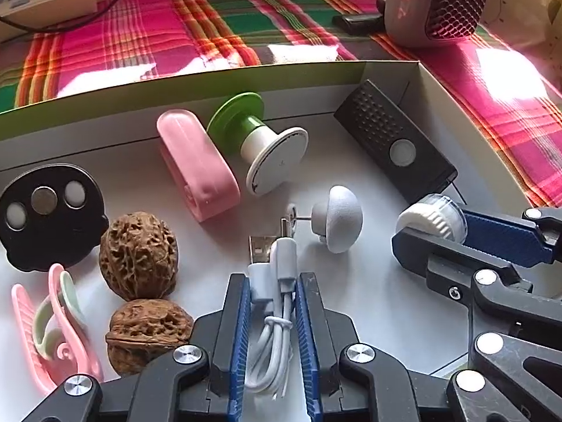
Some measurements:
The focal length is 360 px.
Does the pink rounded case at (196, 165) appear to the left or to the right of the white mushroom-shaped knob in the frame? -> left
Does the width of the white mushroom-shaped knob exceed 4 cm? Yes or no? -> No.
